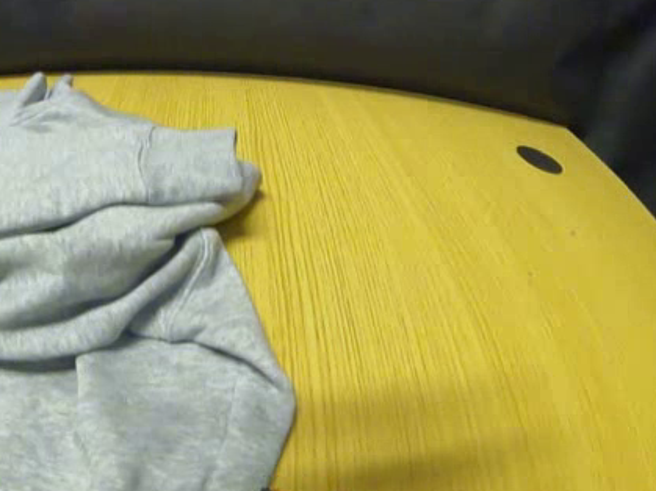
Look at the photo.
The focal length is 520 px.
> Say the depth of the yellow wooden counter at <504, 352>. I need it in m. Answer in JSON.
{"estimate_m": 0.273}
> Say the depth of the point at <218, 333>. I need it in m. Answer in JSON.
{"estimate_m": 0.232}
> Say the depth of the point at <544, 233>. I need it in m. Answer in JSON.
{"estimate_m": 0.391}
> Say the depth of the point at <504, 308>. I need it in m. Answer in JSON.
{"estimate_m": 0.304}
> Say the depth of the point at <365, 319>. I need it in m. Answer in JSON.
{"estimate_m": 0.270}
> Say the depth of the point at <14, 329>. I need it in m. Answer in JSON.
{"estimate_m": 0.199}
